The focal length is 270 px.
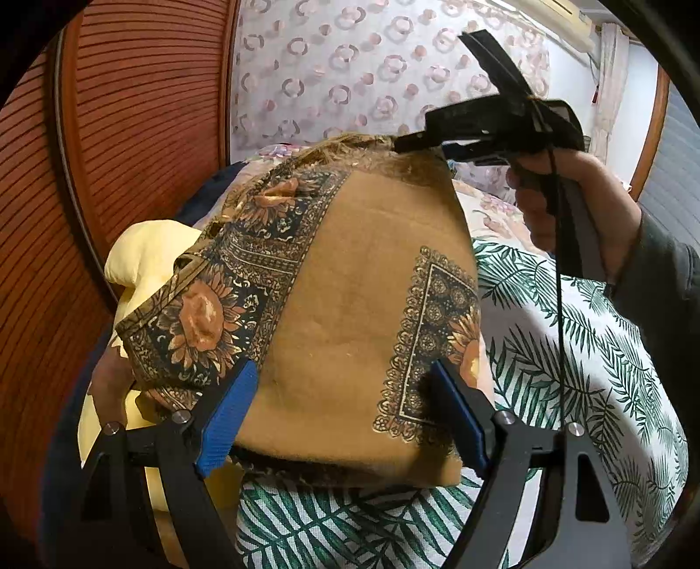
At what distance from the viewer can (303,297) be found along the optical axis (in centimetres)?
12.3

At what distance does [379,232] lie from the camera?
0.474 feet

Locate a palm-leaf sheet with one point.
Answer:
[569,371]

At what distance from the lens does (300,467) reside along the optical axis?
95 mm

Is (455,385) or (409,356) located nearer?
(455,385)

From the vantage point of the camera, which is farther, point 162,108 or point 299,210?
point 162,108

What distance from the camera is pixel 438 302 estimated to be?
0.422 feet

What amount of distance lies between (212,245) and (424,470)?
149 millimetres

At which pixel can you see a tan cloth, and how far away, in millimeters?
(350, 306), 122 millimeters

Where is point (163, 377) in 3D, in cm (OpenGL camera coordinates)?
(-8.1, -3.7, -9.9)

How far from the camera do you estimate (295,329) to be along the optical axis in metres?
0.12

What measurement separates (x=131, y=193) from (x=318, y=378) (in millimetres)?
589

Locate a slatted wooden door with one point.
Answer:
(109,153)

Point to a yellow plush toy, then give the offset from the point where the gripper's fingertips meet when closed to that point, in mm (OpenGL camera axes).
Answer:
(144, 254), offset (-207, 77, -94)

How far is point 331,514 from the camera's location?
95 millimetres

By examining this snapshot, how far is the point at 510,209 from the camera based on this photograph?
116.4cm

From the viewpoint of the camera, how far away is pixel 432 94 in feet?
4.57

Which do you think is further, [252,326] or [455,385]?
[252,326]

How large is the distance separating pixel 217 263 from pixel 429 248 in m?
0.12

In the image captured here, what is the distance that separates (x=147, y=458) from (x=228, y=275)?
3.70 inches

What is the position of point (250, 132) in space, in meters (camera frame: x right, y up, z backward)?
(-0.664, 1.153, -1.595)
